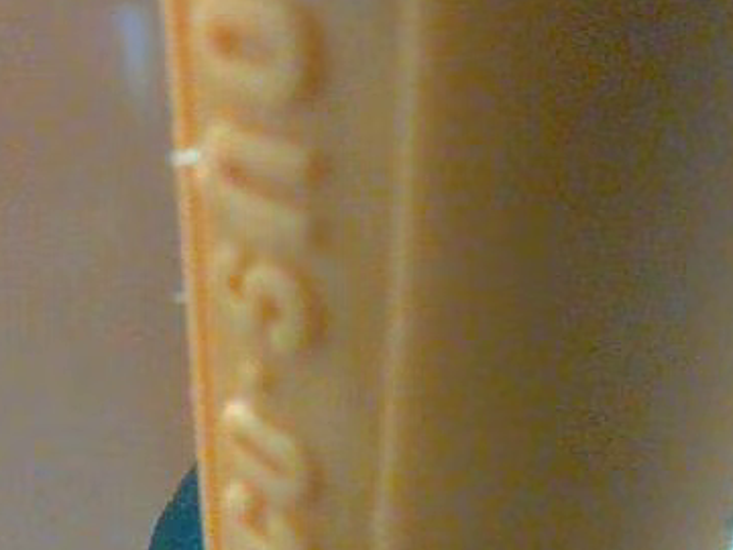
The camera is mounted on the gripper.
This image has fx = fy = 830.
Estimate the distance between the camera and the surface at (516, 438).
roughly 5.4 cm
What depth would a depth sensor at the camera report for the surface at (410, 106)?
roughly 4.9 cm
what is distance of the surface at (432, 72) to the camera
roughly 4.8 cm
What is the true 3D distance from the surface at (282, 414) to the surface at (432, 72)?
roughly 2.8 cm
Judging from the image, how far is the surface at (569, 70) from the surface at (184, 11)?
roughly 2.6 cm
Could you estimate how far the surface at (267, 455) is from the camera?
roughly 6.4 cm
